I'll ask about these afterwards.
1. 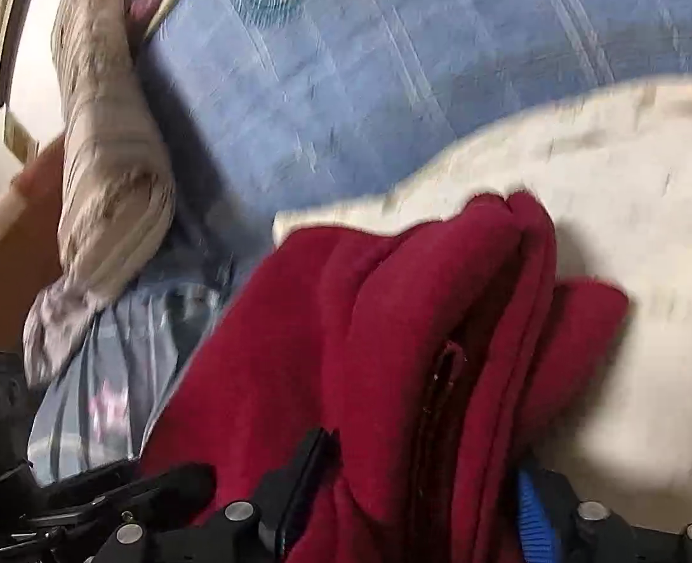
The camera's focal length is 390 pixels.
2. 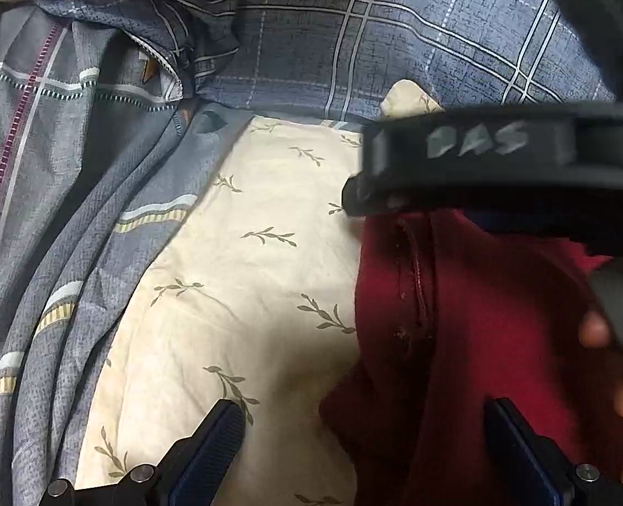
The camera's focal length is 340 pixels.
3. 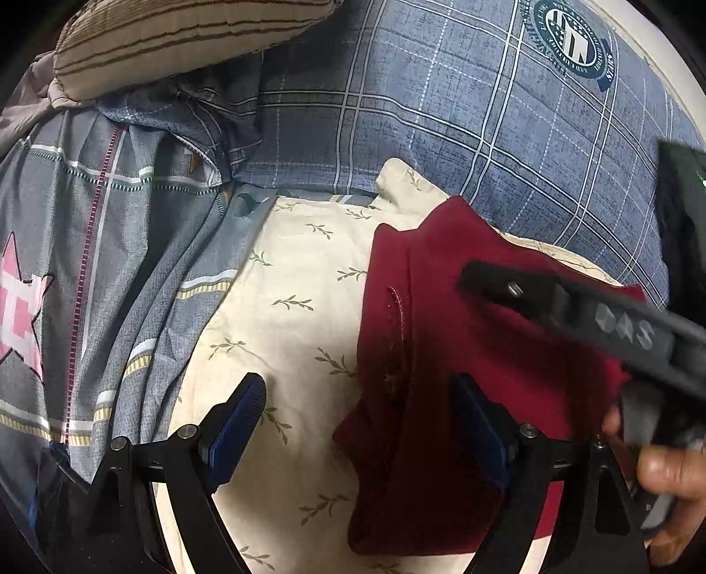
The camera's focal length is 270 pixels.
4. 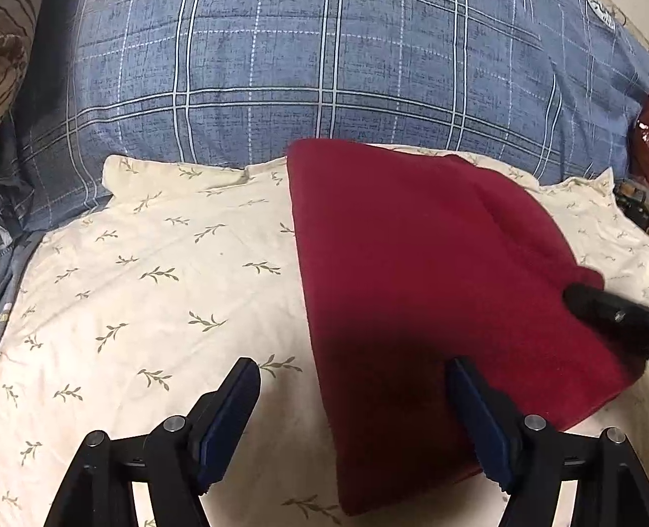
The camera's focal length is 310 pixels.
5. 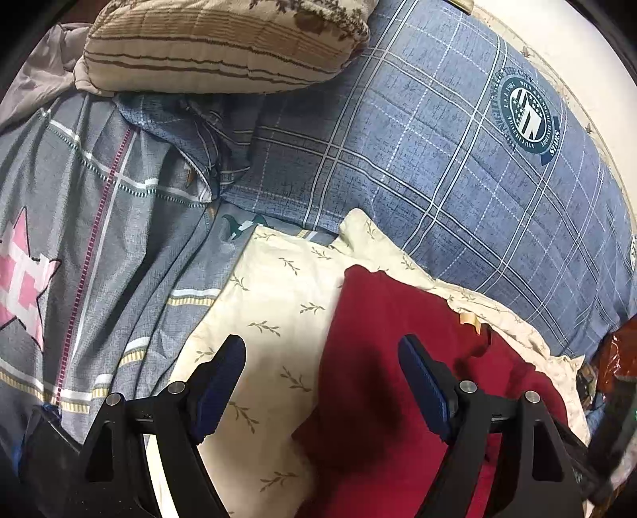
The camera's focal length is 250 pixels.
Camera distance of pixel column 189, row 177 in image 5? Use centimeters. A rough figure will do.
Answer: 24 cm
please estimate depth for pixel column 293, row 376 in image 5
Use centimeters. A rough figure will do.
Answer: 17 cm
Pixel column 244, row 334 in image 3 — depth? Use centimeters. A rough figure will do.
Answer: 15 cm
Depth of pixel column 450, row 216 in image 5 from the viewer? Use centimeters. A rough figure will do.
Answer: 29 cm
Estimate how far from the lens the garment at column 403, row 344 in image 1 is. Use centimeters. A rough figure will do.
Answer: 11 cm
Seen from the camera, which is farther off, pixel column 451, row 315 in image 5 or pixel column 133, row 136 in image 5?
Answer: pixel column 451, row 315 in image 5
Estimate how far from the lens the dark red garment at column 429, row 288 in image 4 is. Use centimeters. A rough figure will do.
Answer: 14 cm
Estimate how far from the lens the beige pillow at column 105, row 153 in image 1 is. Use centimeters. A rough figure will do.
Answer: 41 cm
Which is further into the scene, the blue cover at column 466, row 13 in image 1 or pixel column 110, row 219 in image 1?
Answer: pixel column 110, row 219 in image 1
